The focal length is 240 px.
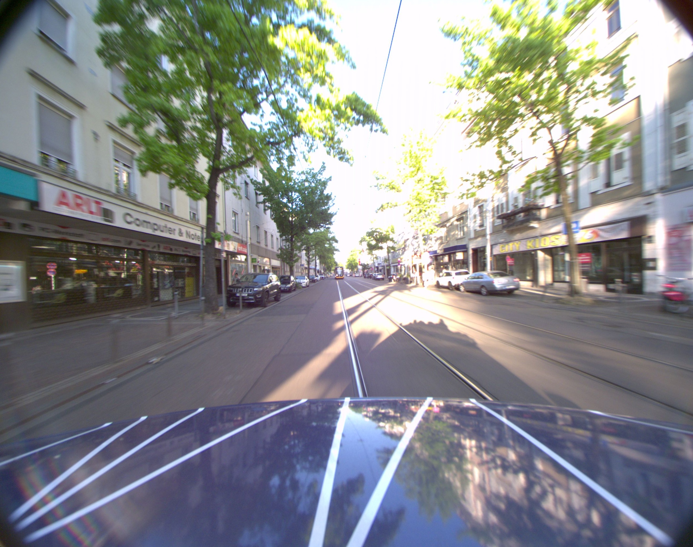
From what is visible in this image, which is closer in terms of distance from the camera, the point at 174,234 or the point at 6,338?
the point at 6,338

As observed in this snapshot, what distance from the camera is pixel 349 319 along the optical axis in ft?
29.3

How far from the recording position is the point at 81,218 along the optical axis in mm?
6958

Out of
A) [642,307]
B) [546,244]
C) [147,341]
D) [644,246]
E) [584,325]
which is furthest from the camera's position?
[546,244]

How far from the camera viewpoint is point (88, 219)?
7.17m

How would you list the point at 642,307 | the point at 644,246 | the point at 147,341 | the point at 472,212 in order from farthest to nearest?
the point at 472,212 → the point at 644,246 → the point at 642,307 → the point at 147,341

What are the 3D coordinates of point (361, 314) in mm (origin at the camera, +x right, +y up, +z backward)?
(531, -1527, -9716)

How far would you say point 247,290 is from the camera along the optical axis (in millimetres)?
11697

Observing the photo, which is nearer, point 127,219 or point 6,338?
point 6,338

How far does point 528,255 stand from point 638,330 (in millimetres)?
17670

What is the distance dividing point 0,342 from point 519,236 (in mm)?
25339

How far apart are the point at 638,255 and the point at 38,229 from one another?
25.1 m

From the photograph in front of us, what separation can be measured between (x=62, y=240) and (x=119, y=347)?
5.25 m

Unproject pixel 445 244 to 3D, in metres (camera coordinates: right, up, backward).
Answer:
(12.39, 4.01, -30.87)

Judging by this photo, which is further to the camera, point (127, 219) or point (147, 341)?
point (127, 219)

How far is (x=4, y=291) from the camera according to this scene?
6.64 metres

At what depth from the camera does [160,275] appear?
1347cm

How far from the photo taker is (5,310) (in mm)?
6662

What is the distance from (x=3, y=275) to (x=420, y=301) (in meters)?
14.7

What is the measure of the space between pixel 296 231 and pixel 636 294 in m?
24.2

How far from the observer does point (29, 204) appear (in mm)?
5489

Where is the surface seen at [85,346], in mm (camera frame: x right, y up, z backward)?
(-6540, -1747, -6071)

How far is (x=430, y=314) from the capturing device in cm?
926
